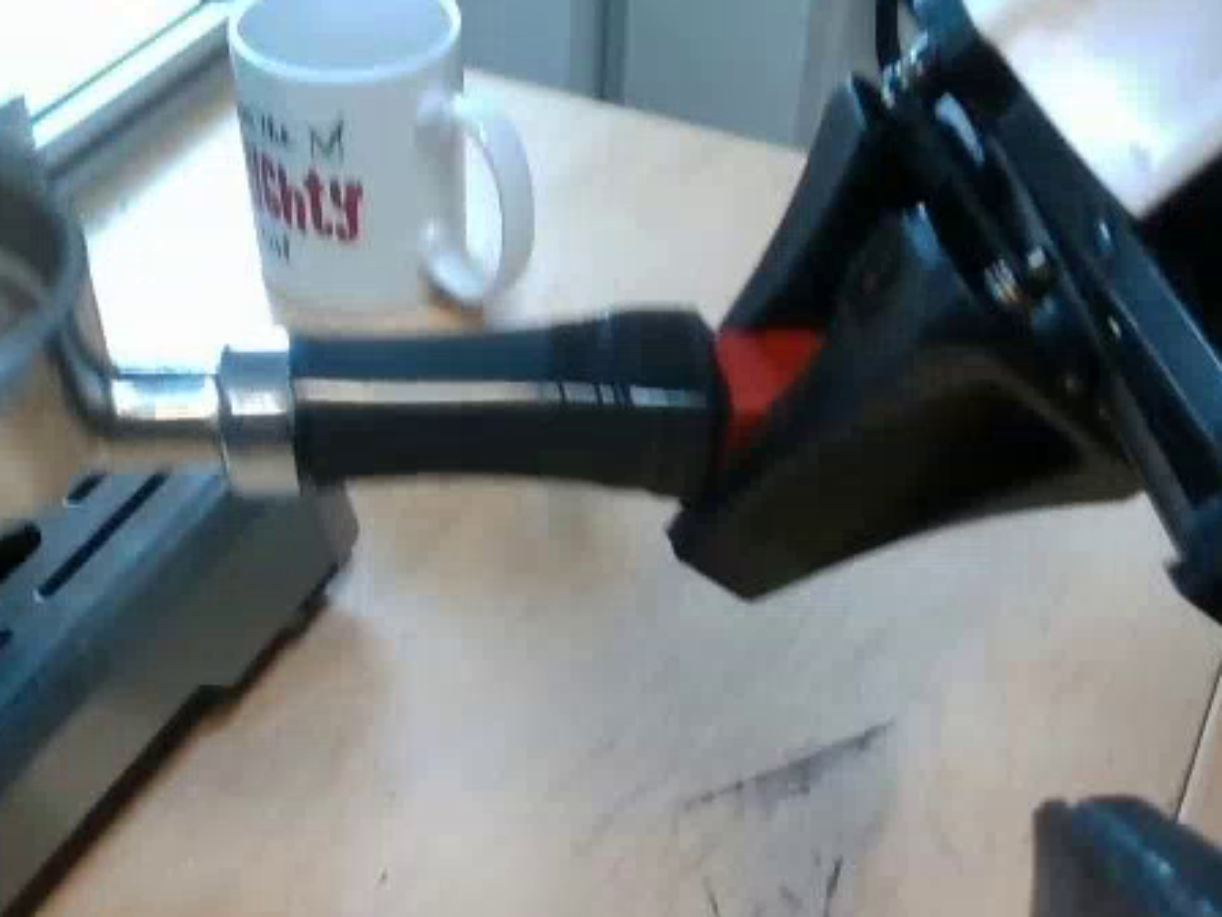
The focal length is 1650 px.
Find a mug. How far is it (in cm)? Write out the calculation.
Position in the image: (355, 110)
Endpoints: (247, 158), (509, 121)
Span in pixels = √((509 - 247)² + (158 - 121)²) = 265 px
True span ≈ 9.6 cm
Distance = focal length × true span / span in pixels = 1650 × 9.6 / 265 = 59.8 cm
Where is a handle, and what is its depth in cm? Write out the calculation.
Position in the image: (609, 402)
Endpoints: (295, 403), (718, 403)
Span in pixels = 718 - 295 = 423 px
True span ≈ 6.9 cm
Distance = focal length × true span / span in pixels = 1650 × 6.9 / 423 = 26.9 cm
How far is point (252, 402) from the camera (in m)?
0.267
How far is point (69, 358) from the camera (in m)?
0.257
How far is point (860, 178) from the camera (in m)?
0.263
